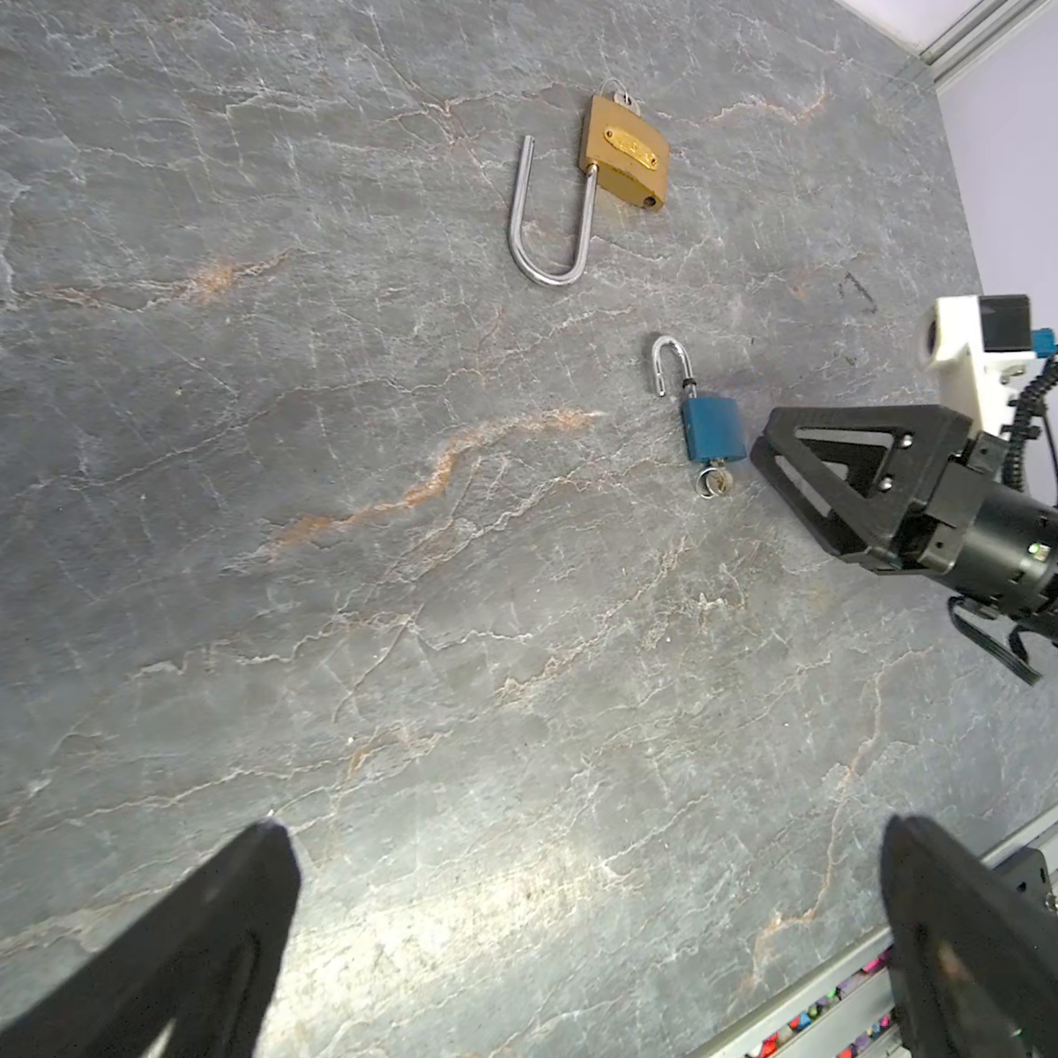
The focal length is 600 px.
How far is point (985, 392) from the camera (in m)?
0.294
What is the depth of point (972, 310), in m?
0.306
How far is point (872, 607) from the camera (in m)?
0.420
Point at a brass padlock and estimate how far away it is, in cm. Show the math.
Location: (622, 148)
Opposite edges: (619, 197), (634, 101)
Apparent size = √((634 − 619)² + (197 − 101)²) = 97 px
Real size ≈ 5.8 cm
Distance = focal length × real size / apparent size = 600 × 5.8 / 97 = 35.9 cm
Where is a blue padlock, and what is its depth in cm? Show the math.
Location: (711, 413)
Opposite edges: (669, 335), (731, 481)
Apparent size = √((731 − 669)² + (481 − 335)²) = 159 px
Real size ≈ 9.2 cm
Distance = focal length × real size / apparent size = 600 × 9.2 / 159 = 34.7 cm
